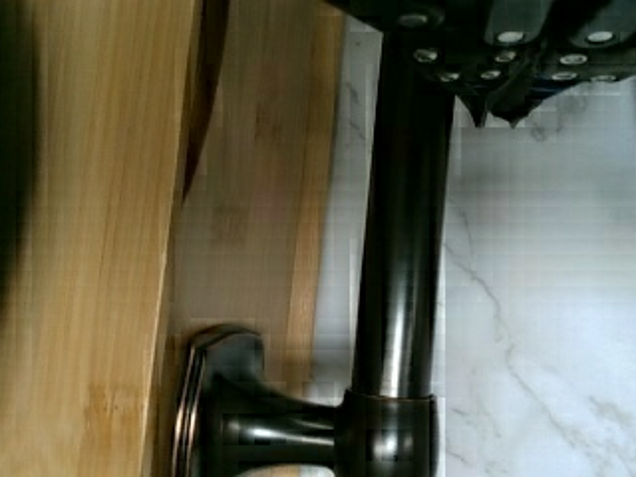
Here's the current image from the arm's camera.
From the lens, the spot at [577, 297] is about 0.21 meters away.
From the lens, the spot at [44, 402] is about 0.12 meters away.
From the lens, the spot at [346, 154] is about 0.23 meters away.
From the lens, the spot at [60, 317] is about 0.12 meters away.
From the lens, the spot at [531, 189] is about 0.22 meters away.
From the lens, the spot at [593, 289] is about 0.21 meters away.
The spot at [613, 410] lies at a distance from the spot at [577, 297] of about 0.04 meters.
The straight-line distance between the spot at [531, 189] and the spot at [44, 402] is 0.17 meters.
